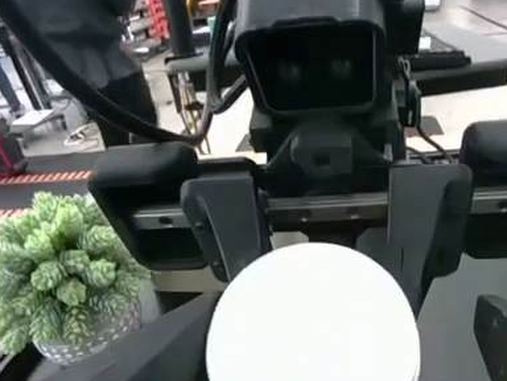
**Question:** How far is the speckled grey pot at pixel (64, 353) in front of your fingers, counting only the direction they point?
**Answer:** 204 millimeters

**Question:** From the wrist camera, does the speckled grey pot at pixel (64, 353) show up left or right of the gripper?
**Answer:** left

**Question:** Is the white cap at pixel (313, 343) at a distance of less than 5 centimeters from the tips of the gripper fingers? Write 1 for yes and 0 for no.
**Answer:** 1

